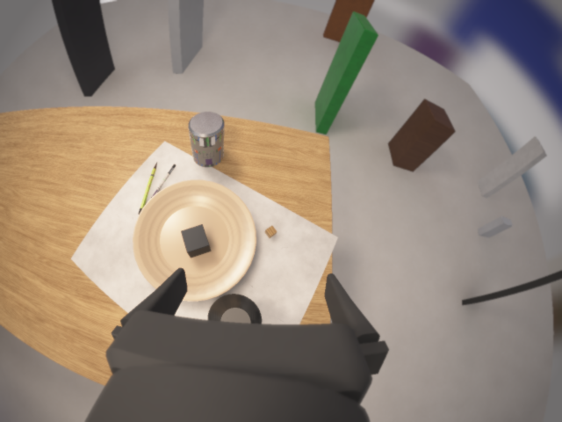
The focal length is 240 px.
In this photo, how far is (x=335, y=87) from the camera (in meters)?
1.247

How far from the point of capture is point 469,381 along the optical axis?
3.315 feet

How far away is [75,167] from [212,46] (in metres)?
2.131

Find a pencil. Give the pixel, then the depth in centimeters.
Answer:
(147, 188), 45.1 centimeters

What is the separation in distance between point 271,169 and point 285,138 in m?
0.111

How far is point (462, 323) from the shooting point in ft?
3.936

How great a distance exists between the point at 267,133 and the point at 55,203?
58.6cm

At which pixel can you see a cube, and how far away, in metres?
[196, 241], 0.393 metres

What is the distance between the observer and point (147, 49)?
1.733 metres

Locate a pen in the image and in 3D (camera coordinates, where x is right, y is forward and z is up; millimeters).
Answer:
(164,179), at (-256, 470, 68)

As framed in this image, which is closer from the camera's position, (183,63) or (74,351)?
(74,351)

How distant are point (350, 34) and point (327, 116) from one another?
1.862 ft

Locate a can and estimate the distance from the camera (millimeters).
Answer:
(206, 138), 422 millimeters

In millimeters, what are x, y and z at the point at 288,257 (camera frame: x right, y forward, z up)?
(15, 465, -92)

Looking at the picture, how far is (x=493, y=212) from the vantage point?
71.01 inches

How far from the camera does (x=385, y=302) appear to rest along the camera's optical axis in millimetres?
1171

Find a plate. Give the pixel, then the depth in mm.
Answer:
(220, 230), 454 mm

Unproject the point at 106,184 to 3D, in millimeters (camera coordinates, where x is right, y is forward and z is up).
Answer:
(-407, 442, 62)

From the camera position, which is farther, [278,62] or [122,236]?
[278,62]

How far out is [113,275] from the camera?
36.9cm

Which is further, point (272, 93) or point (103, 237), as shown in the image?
point (272, 93)

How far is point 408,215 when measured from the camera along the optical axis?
1467 mm

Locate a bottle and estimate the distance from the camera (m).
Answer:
(234, 312), 0.217 m
